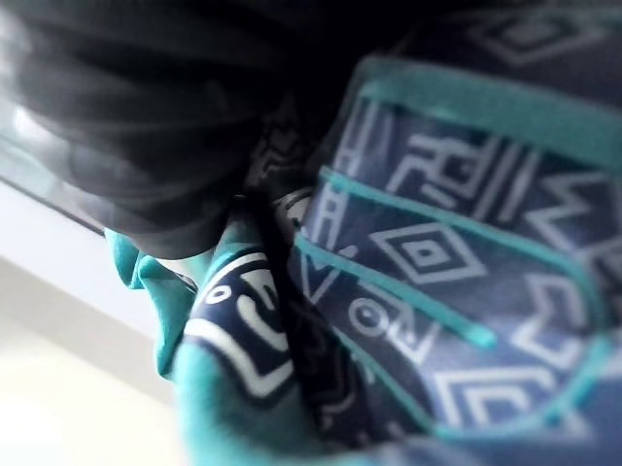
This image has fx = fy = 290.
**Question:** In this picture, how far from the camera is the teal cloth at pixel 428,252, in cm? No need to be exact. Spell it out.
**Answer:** eight centimetres

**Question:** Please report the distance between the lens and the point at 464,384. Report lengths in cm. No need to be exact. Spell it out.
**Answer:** nine centimetres

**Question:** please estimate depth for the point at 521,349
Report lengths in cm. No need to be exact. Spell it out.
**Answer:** eight centimetres

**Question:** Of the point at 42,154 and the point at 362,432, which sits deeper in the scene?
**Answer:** the point at 362,432

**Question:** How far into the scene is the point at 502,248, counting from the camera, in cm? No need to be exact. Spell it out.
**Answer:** nine centimetres

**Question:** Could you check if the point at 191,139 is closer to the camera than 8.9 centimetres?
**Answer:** yes

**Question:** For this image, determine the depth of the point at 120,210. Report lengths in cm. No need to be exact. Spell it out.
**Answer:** seven centimetres

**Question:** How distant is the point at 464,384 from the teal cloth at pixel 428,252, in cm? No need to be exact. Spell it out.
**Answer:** four centimetres

